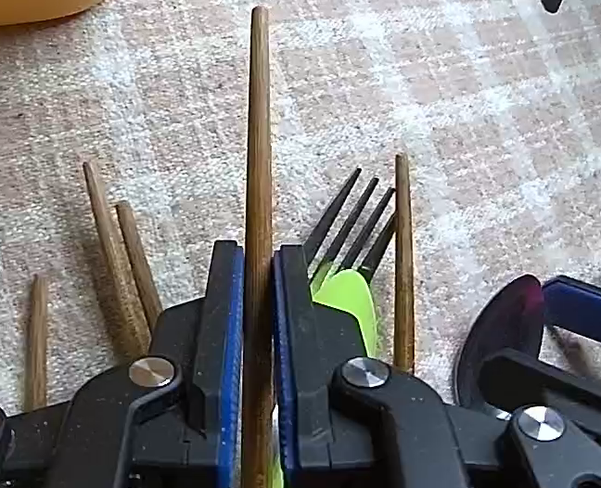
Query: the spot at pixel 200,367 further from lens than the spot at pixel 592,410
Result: no
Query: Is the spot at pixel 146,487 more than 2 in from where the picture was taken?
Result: yes
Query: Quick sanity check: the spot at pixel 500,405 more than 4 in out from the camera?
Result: yes
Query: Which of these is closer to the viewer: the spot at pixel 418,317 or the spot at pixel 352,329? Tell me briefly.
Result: That's the spot at pixel 352,329.
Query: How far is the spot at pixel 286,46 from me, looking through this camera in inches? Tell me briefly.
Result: Estimated at 7.1 in.
